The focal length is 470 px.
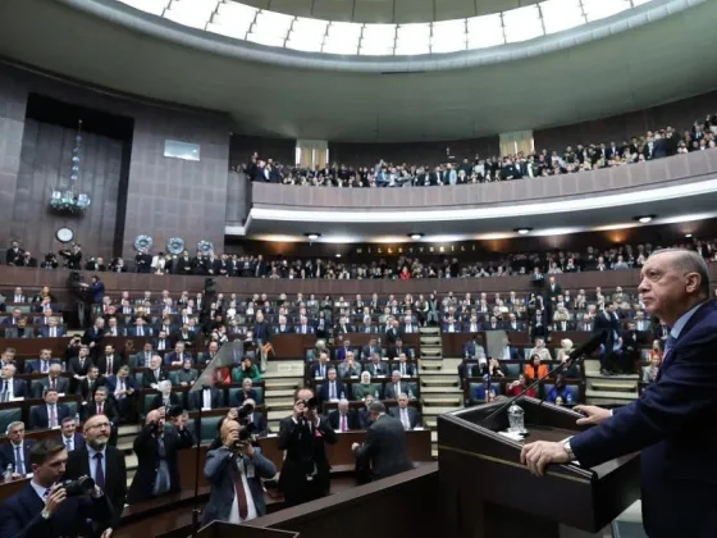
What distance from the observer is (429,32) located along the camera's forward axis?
14.4 metres

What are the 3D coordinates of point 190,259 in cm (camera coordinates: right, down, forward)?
(-498, -28, 1387)

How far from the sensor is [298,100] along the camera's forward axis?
620 inches

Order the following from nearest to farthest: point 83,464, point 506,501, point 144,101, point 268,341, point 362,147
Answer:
point 506,501 < point 83,464 < point 268,341 < point 144,101 < point 362,147

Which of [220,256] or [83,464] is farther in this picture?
[220,256]

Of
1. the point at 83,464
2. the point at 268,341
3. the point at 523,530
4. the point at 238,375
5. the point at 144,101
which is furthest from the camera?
the point at 144,101

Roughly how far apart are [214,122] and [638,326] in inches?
563

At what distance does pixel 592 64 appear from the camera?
45.2 ft

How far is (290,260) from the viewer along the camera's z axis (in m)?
17.7

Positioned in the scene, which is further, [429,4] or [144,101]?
[144,101]

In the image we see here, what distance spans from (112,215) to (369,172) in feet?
29.6

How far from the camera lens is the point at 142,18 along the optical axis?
1193 centimetres

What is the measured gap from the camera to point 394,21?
1378 centimetres

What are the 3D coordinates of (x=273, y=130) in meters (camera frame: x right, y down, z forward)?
(-3.24, -5.28, 17.88)

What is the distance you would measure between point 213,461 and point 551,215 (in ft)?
46.3

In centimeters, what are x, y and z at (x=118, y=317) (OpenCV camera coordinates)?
(-507, 101, 987)

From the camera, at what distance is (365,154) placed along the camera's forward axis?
19.3m

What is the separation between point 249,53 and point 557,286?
1067 cm

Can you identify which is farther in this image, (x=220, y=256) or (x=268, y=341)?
(x=220, y=256)

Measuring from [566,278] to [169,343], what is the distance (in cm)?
1101

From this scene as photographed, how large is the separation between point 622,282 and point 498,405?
43.5 feet

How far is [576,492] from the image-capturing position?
126 centimetres

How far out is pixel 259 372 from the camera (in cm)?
822
